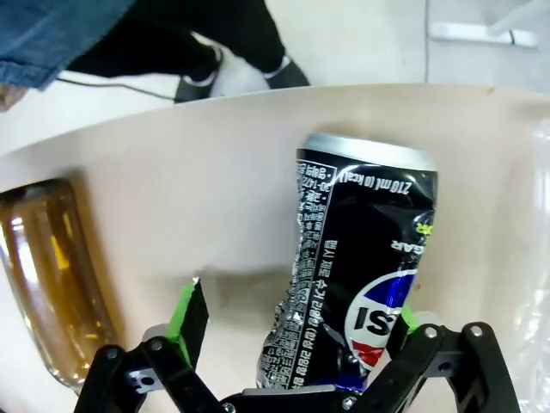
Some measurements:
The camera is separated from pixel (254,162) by 5.6 inches.
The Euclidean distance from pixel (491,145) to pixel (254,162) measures 4.5 inches.
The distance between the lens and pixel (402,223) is 3.7 inches.
